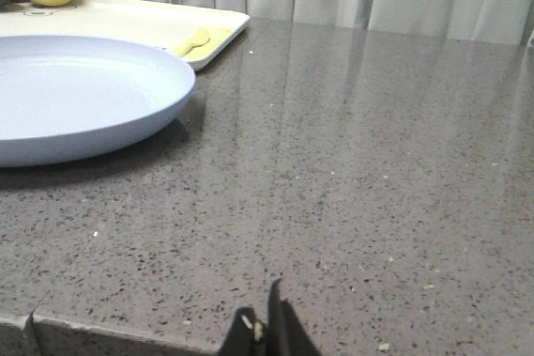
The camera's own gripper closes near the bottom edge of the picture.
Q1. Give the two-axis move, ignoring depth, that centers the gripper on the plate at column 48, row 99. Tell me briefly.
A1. Slide 169 mm to the left and 28 mm up.

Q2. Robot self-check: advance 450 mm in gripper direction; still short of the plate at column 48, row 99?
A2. no

